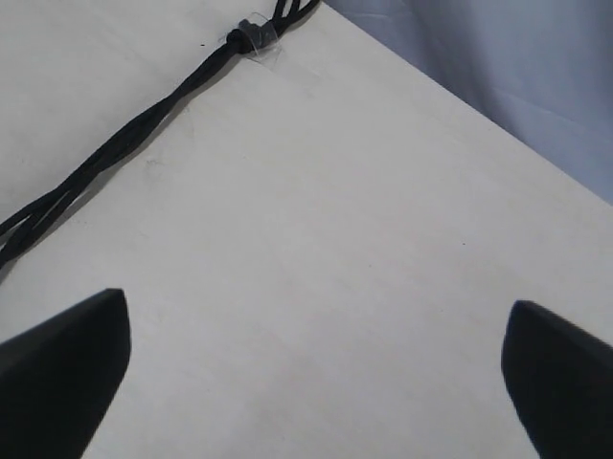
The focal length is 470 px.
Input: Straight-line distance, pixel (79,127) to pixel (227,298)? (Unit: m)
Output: 0.181m
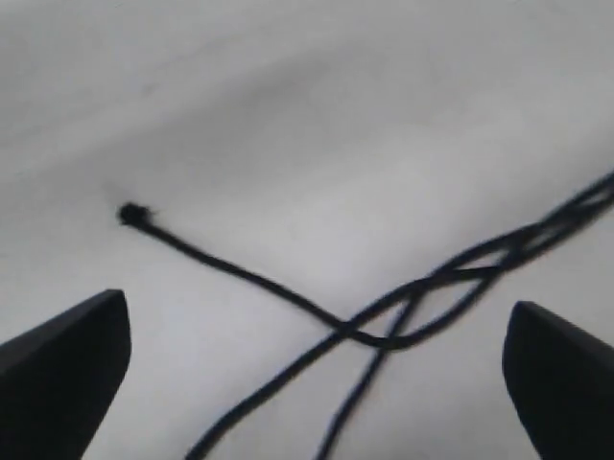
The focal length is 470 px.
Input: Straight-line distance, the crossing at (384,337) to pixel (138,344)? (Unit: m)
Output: 0.152m
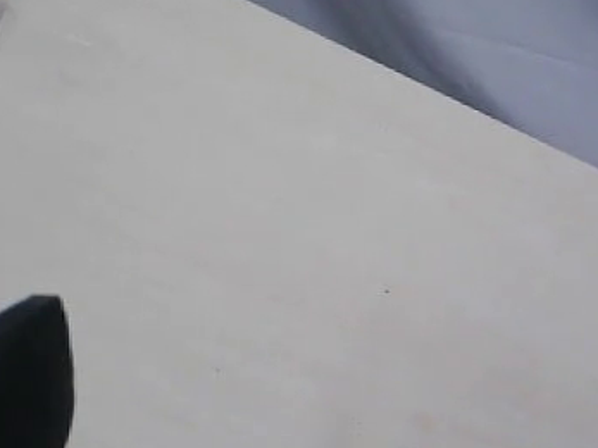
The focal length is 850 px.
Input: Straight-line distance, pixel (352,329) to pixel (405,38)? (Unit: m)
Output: 0.533m
